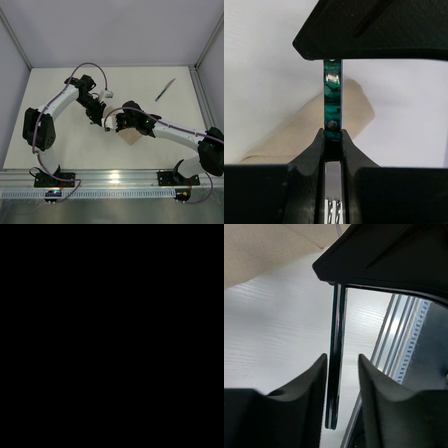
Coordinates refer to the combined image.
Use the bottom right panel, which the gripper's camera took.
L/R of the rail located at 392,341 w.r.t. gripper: right
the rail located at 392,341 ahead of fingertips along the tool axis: 16 centimetres
